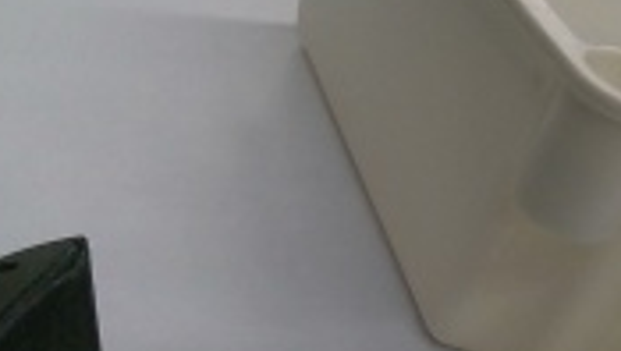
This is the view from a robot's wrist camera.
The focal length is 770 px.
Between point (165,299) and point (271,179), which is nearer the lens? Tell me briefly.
Between point (271,179) and point (165,299), the lens is nearest to point (165,299).
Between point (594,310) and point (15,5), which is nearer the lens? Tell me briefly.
Between point (15,5) and point (594,310), the lens is nearest to point (594,310).
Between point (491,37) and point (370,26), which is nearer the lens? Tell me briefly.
Between point (370,26) and point (491,37), the lens is nearest to point (491,37).
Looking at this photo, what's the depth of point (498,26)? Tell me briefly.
Along the camera's viewing axis, point (498,26) is 5.4 inches out.
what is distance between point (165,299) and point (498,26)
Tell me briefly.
The distance from point (165,299) to point (498,26) is 3.8 inches.
